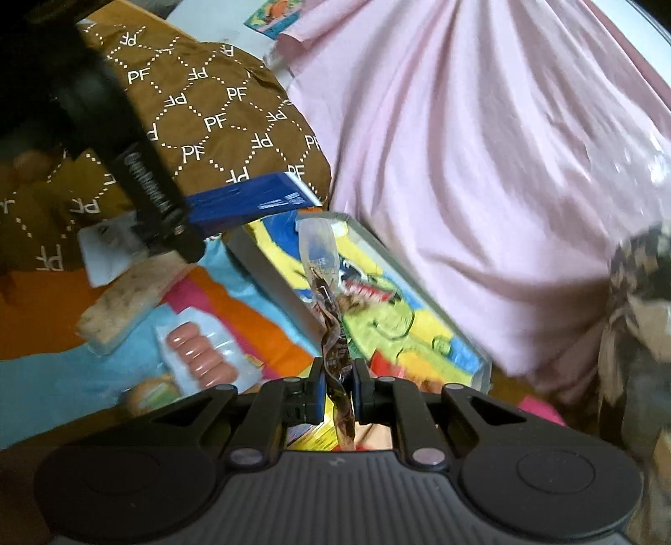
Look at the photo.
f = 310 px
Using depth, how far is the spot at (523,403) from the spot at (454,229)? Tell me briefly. Estimated: 29.9 centimeters.
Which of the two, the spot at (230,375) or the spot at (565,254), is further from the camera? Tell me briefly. The spot at (565,254) sits farther back.
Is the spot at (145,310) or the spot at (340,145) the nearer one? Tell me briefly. It's the spot at (145,310).
